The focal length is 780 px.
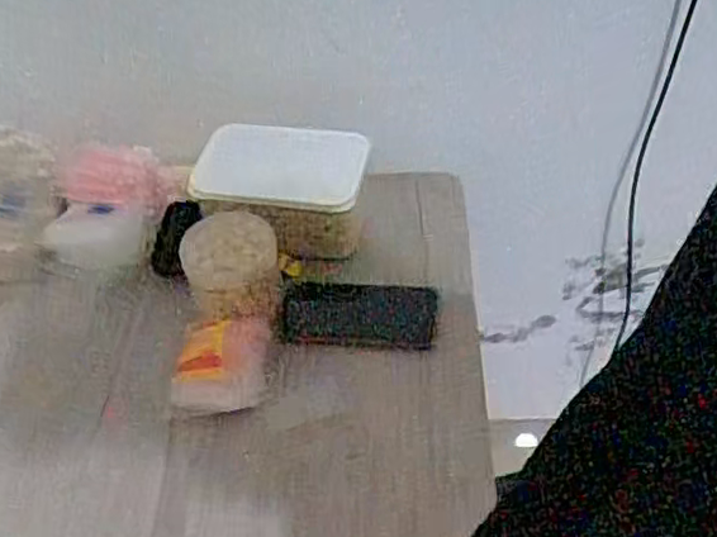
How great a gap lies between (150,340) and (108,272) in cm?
10.8

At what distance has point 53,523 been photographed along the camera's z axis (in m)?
0.694

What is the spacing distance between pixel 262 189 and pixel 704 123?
57.6 cm

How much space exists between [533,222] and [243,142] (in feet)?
1.398

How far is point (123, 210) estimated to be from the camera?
86.4cm

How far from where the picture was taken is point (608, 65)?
89.7 centimetres

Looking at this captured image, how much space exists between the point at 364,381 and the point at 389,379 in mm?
25

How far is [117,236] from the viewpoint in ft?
2.840

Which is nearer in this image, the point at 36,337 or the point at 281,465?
the point at 281,465

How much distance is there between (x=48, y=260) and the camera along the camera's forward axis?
0.846 meters

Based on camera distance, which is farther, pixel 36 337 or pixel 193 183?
pixel 193 183

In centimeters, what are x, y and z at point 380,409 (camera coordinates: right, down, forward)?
(2.1, 13.6, 74.4)

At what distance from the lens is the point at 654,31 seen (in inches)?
34.88

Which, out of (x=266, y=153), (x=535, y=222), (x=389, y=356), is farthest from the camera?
(x=535, y=222)

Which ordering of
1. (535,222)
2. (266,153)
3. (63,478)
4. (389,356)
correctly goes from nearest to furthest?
(63,478)
(389,356)
(266,153)
(535,222)

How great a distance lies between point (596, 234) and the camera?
1141mm

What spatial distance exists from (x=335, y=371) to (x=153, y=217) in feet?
0.927

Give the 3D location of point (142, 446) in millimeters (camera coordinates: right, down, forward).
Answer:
(-198, 164, 708)

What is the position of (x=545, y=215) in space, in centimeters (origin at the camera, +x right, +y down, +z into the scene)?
(25.9, -7.2, 108.8)

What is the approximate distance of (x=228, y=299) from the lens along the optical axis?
2.465 feet

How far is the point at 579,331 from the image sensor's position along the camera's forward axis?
49.23 inches

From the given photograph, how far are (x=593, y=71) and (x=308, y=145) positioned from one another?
13.05 inches

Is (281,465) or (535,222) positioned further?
(535,222)
